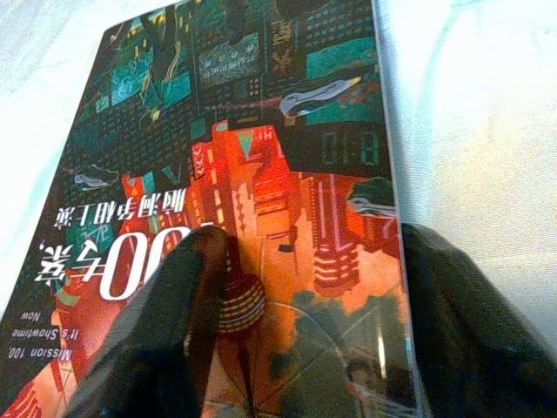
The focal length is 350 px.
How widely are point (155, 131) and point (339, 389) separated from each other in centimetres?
11.3

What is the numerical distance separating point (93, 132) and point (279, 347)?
0.418 ft

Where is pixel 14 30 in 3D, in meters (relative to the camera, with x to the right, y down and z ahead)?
(-0.228, -0.155, 0.313)

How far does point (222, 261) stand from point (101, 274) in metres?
0.051

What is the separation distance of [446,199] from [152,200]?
0.097 m

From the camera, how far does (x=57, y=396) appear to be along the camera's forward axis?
110mm

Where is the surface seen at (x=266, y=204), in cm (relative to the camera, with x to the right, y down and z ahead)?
(-0.3, -0.1, 10.9)

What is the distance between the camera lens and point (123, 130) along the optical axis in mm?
151

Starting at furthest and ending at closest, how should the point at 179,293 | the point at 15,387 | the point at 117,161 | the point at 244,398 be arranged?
the point at 117,161
the point at 15,387
the point at 244,398
the point at 179,293

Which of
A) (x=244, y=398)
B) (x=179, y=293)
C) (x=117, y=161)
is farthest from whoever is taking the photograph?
(x=117, y=161)

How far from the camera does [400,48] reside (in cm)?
12.1

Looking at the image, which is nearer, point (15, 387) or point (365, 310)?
point (365, 310)

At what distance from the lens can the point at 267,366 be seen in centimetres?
9.2

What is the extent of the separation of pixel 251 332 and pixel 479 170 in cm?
7.8

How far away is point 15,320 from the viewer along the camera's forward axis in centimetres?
13.3

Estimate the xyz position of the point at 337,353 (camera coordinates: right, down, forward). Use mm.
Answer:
(14, 35, 85)

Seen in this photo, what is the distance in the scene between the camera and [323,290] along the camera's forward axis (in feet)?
0.304

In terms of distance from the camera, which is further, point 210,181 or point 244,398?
point 210,181

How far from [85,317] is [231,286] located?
0.178 ft

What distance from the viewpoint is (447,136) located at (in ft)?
0.347

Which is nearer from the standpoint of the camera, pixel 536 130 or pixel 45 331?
pixel 536 130

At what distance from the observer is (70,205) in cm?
14.8

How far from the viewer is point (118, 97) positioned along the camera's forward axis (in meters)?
0.160
